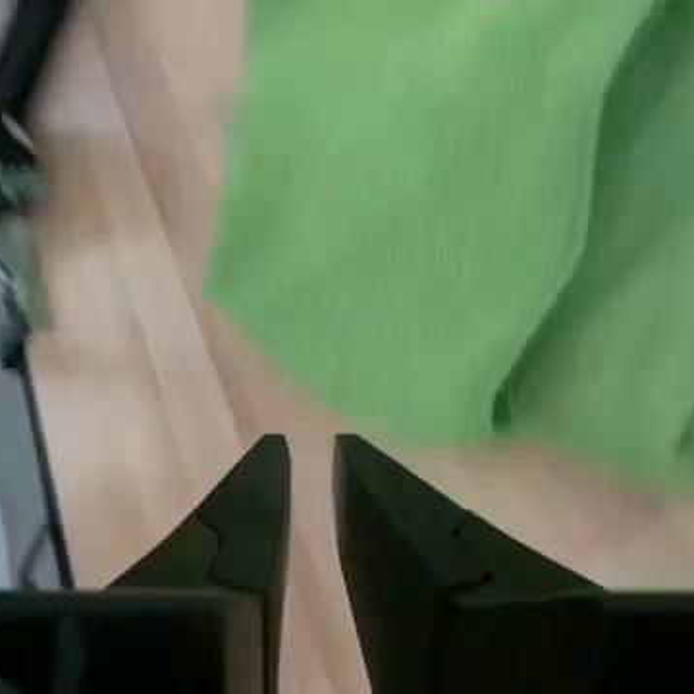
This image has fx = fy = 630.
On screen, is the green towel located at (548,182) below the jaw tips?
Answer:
No.
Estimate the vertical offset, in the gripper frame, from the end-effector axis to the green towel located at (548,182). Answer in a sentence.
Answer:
Go 38mm up.
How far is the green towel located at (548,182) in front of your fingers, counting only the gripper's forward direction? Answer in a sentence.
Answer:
I'd say 90mm.
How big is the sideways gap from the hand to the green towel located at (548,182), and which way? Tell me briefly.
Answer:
Around 72mm to the right.
